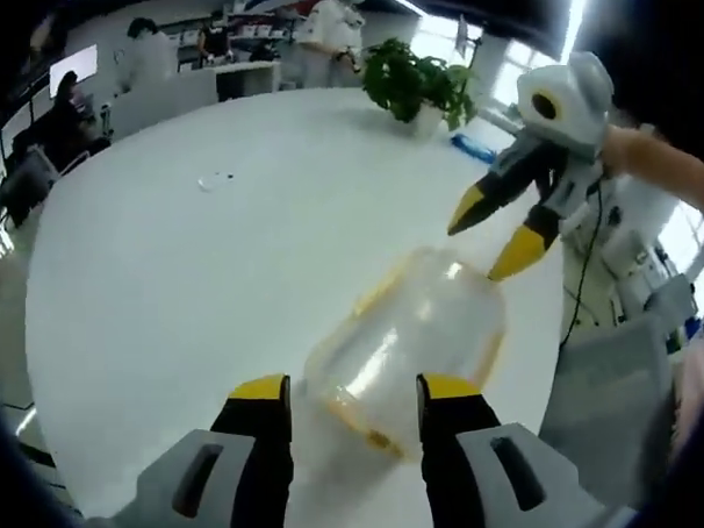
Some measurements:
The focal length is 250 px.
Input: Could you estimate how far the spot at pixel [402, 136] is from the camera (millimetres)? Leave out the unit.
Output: 652
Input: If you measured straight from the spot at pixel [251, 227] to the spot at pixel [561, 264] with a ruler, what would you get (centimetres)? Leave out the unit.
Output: 60
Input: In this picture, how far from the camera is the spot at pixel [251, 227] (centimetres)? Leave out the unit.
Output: 31
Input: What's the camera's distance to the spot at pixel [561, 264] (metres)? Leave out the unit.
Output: 0.39
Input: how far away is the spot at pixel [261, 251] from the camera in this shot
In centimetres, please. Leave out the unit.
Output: 28
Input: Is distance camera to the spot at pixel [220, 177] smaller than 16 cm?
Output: no
